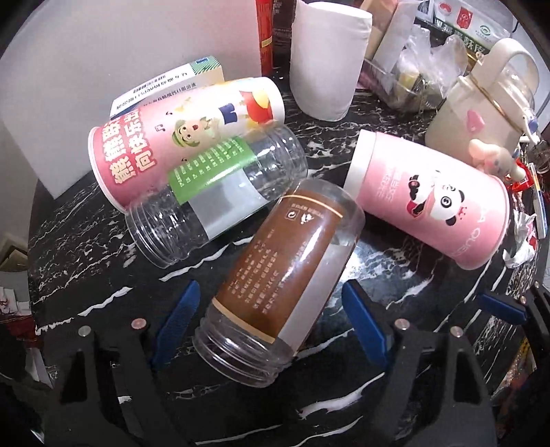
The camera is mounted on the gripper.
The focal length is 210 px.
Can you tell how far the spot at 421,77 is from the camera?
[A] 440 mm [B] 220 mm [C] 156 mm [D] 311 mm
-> [C]
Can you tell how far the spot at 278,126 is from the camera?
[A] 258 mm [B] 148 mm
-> [B]
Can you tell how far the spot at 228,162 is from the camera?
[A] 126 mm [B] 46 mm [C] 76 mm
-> [A]
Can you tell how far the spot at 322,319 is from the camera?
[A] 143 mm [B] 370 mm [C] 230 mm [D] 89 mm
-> [A]
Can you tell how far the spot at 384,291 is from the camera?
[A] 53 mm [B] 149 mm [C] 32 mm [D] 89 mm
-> [B]
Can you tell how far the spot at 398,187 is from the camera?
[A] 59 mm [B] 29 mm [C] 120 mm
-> [C]
